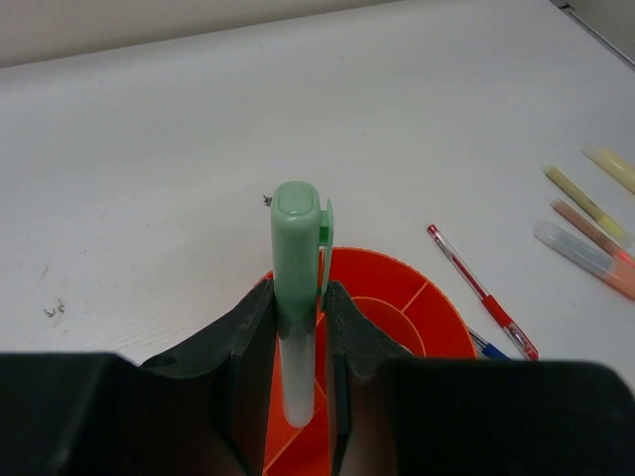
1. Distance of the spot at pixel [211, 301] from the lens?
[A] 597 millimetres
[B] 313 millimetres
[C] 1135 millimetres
[B] 313 millimetres
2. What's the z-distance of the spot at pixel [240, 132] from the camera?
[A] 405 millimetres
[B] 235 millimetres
[A] 405 millimetres
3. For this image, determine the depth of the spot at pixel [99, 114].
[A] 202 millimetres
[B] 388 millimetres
[B] 388 millimetres
